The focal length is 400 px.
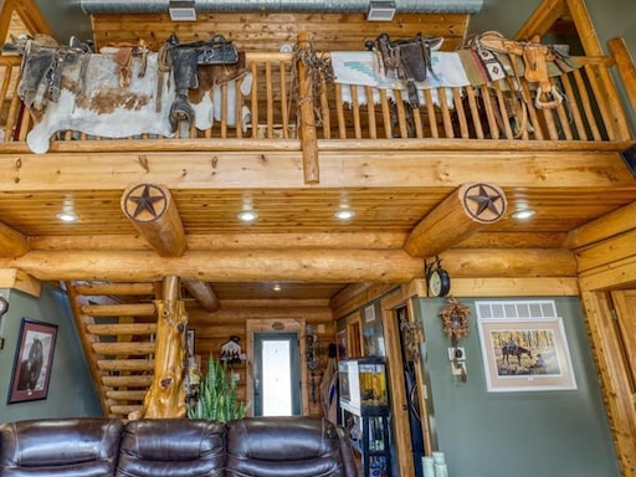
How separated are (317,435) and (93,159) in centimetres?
247

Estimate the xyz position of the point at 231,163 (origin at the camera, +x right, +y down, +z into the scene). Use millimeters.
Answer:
(-642, -552, 2918)

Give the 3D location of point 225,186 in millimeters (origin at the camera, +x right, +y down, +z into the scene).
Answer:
(-679, -374, 2877)

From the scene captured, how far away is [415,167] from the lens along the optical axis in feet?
10.0

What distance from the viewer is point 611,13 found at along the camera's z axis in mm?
3718

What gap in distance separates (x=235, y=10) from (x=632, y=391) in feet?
18.0

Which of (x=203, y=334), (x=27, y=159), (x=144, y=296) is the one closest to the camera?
(x=27, y=159)

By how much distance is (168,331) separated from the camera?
3.77 metres

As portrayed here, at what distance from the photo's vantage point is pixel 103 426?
2.39 m

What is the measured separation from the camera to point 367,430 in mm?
4433

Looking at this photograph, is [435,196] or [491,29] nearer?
[435,196]

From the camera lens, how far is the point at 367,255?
406 cm

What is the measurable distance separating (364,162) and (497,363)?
8.02 feet

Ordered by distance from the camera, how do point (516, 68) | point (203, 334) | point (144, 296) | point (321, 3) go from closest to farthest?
1. point (516, 68)
2. point (321, 3)
3. point (144, 296)
4. point (203, 334)

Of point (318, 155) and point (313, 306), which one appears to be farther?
point (313, 306)

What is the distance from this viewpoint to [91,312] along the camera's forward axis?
4.64 m

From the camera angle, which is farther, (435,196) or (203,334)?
(203,334)

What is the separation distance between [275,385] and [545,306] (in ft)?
15.0

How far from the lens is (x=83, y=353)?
4.94m

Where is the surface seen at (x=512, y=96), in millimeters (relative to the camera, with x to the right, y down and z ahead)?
(1622, -1194, 3520)

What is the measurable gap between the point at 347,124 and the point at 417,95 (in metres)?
2.11

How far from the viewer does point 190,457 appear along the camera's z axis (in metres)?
2.35

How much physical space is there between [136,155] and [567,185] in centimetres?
322
